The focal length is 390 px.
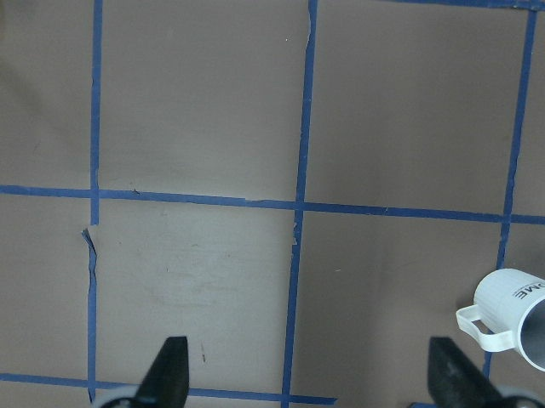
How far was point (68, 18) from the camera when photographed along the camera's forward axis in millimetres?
442

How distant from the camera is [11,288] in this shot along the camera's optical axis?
1.565 ft

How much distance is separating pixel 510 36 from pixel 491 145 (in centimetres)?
12.1

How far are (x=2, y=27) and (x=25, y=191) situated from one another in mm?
188

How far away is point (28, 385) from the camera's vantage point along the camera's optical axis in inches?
19.29

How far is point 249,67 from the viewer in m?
0.45

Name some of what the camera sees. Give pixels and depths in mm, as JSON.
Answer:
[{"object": "cup", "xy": [519, 315], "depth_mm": 374}]

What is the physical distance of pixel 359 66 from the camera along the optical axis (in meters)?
0.44

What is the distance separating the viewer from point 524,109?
0.44m

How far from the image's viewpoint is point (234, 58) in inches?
17.47

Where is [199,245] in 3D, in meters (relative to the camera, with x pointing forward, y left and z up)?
(0.467, 0.089, -0.047)

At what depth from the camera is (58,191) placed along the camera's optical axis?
0.46 m

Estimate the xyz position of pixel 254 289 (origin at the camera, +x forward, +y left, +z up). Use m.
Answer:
(0.472, 0.025, -0.100)

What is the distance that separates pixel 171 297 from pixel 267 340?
0.13m

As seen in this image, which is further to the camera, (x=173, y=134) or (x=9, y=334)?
(x=9, y=334)

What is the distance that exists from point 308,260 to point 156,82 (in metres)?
0.27

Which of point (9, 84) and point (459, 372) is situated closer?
point (459, 372)

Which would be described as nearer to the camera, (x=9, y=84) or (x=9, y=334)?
(x=9, y=84)
